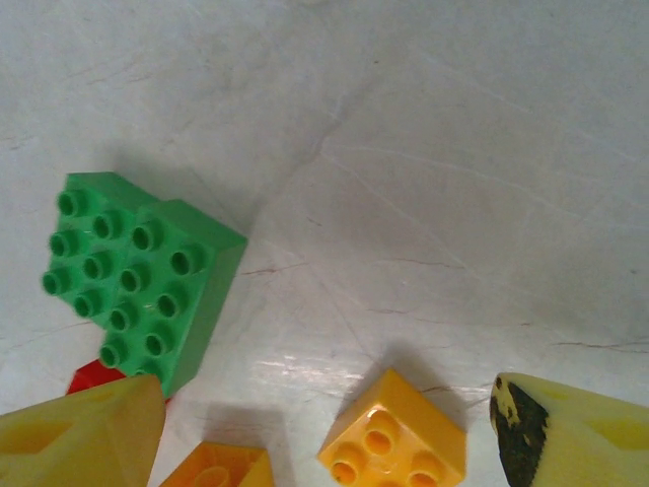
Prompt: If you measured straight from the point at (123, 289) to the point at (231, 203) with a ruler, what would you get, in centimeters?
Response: About 4.6cm.

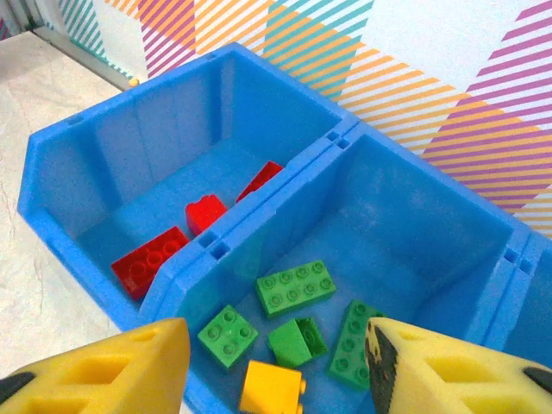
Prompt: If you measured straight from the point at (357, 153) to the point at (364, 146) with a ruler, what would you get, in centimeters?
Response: About 0.8cm.

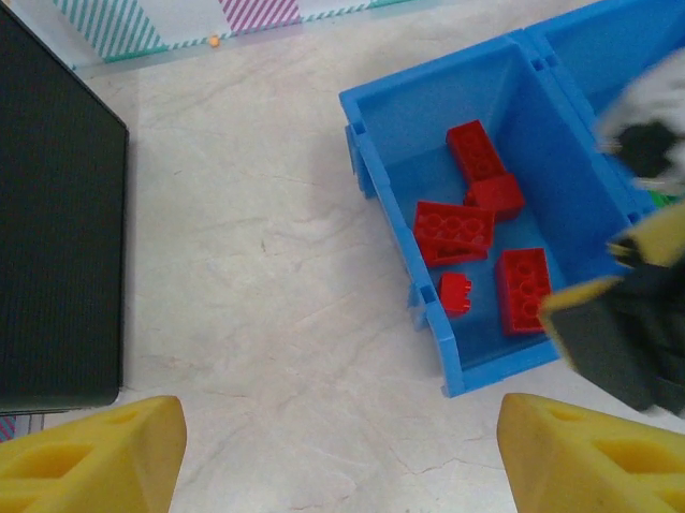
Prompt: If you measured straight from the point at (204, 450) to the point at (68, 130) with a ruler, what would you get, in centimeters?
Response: About 30.0cm.

